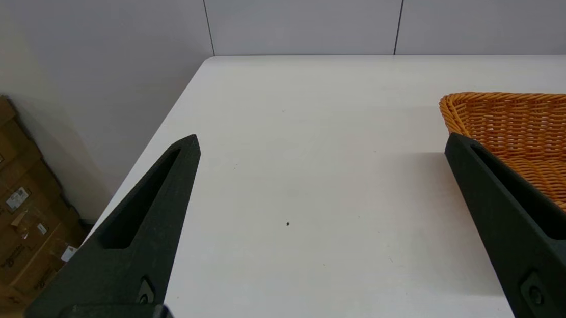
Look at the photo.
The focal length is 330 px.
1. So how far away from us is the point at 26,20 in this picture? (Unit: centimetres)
72.9 centimetres
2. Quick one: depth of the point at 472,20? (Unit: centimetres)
65.6 centimetres
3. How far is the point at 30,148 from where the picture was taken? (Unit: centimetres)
102.2 centimetres
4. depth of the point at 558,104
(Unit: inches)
14.9 inches
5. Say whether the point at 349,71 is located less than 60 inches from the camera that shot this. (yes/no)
yes
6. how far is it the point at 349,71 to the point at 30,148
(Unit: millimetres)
970 millimetres
